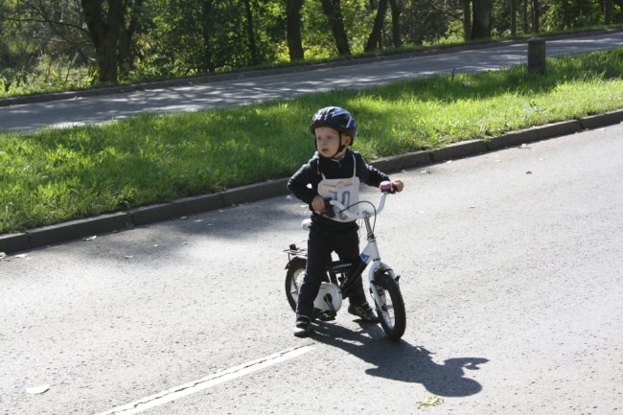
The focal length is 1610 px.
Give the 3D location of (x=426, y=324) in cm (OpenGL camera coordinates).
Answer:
(68, -69, -952)

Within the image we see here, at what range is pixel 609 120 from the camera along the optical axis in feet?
75.8

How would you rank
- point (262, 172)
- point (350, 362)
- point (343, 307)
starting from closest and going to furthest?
point (350, 362) → point (343, 307) → point (262, 172)

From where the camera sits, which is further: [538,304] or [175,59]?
[175,59]

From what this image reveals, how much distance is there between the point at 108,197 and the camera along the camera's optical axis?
14884mm

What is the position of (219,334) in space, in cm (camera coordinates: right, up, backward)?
(-53, -74, -941)

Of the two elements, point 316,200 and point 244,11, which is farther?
point 244,11

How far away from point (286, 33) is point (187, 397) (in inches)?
2202

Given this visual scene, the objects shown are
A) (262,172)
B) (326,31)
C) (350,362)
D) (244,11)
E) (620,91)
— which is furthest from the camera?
(326,31)

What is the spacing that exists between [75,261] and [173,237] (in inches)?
52.9

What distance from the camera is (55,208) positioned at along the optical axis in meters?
14.5

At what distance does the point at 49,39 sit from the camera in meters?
75.4

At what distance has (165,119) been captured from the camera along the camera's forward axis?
75.8 feet

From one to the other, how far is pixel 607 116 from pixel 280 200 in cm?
840

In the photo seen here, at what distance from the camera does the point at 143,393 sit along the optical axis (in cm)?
803

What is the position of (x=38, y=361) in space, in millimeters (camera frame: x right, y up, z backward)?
(-1505, -852, -8911)

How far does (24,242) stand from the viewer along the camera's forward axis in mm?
13325

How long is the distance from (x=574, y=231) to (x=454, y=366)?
15.5 ft

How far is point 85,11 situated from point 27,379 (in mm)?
43497

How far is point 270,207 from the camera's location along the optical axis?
1555cm

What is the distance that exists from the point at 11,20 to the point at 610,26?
23.1 metres

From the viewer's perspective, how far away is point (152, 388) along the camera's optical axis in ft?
26.7

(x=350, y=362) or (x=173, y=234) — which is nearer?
(x=350, y=362)
